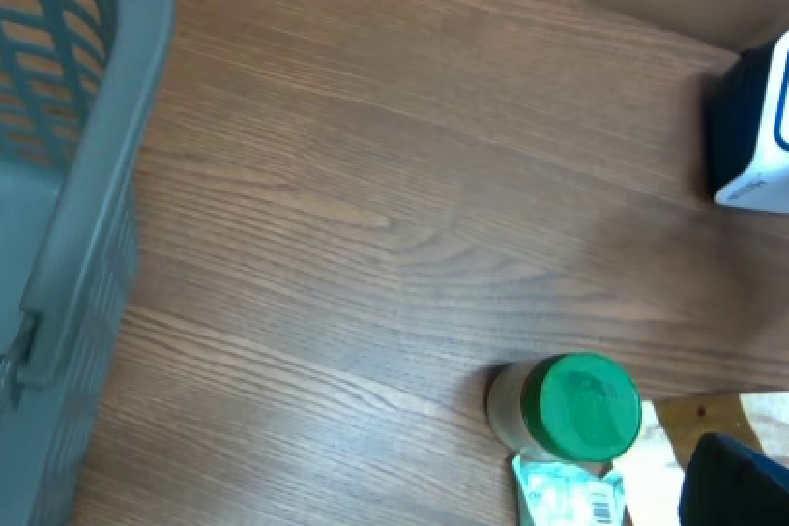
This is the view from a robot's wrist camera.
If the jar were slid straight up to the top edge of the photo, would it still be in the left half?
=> no
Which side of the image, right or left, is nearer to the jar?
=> right
